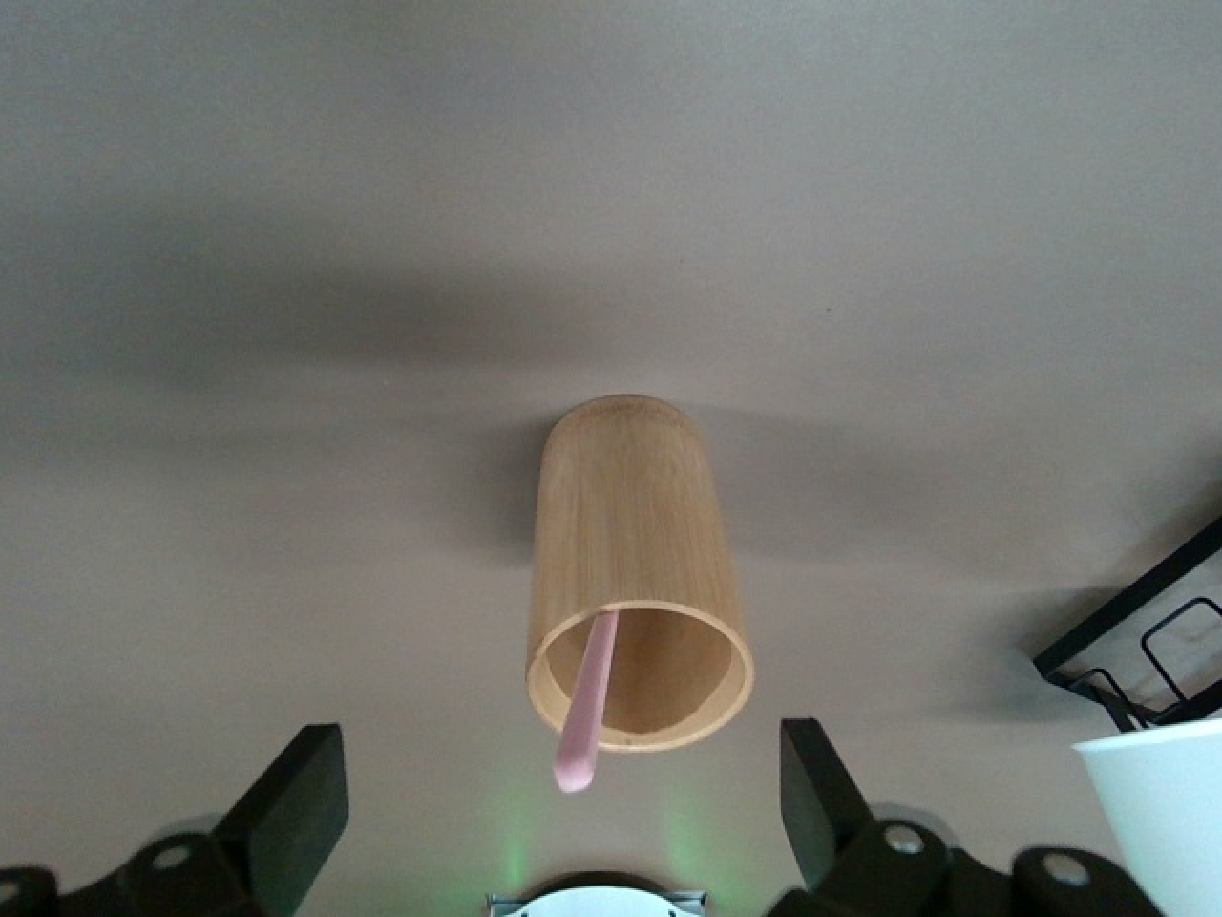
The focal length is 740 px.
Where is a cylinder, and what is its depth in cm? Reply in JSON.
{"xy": [631, 530], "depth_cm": 26.6}
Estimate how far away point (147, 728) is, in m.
0.47
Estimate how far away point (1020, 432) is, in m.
0.35
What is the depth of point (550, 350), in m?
0.32
